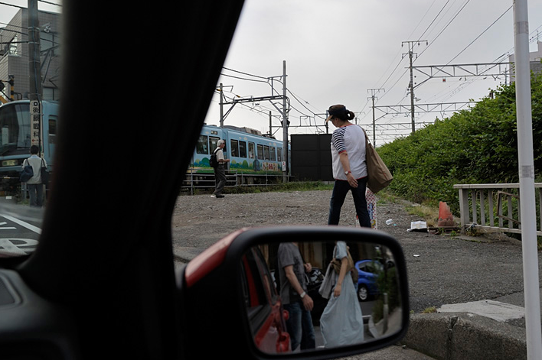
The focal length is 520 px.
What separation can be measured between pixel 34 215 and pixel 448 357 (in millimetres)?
3050

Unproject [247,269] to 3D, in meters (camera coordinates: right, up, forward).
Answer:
(-0.05, -0.19, 1.11)

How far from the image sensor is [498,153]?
12173mm

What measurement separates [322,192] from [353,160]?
52.1ft

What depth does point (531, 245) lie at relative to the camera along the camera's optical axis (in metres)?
2.75

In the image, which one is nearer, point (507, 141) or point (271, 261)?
point (271, 261)

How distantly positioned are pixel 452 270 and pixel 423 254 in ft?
3.67

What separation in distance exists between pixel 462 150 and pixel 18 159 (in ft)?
46.2

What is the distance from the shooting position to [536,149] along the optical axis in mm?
12082

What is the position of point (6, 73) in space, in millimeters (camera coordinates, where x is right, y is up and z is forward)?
(-625, 253, 1263)

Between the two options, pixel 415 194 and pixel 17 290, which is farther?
pixel 415 194

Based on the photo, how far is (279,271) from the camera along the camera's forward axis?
3.76 feet

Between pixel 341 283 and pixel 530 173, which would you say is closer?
pixel 341 283

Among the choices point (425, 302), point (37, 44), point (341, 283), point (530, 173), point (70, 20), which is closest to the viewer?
point (70, 20)

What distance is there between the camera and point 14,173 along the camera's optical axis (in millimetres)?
1236

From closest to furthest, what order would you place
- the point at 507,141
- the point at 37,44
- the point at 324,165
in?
the point at 37,44
the point at 507,141
the point at 324,165

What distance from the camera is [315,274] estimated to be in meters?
1.22

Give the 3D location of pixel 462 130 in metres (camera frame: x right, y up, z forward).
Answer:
(5.38, 1.40, 14.32)

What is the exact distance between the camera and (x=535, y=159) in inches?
474

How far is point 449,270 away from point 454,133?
10110 millimetres

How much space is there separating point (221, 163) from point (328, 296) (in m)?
15.2

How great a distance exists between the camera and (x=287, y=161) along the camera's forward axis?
3185 cm

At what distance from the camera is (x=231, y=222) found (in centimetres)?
982
